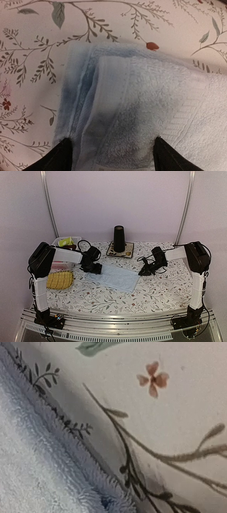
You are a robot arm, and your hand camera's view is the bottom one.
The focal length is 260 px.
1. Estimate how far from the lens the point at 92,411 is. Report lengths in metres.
0.106m from the camera.
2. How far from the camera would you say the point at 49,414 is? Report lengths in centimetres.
Somewhere near 13.0cm.
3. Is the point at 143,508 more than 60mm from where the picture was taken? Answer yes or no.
yes
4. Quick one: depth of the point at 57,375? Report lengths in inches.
4.7in or so.
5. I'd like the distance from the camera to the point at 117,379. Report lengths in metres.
Around 0.091m.
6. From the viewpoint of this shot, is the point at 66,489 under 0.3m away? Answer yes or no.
yes
